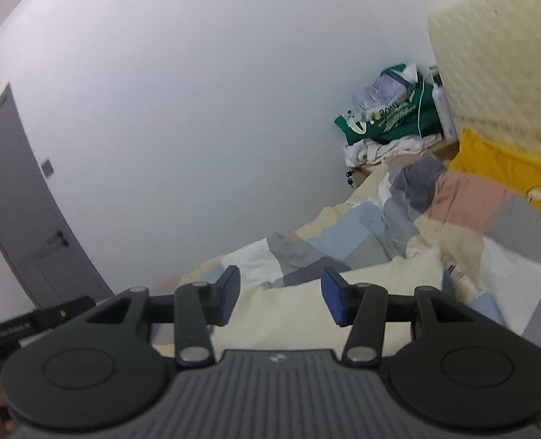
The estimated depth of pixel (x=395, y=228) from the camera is 627 millimetres.
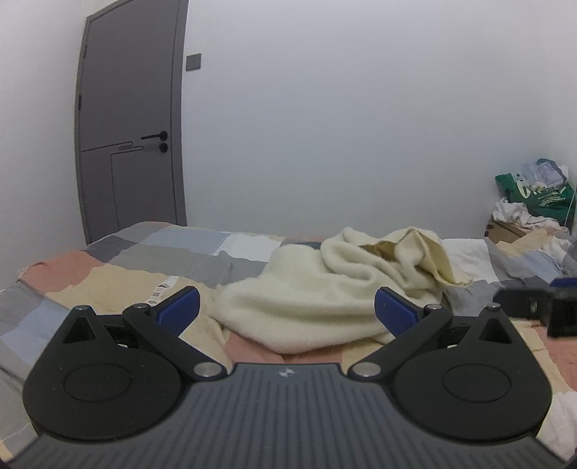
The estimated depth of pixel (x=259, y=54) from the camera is 1199 millimetres.
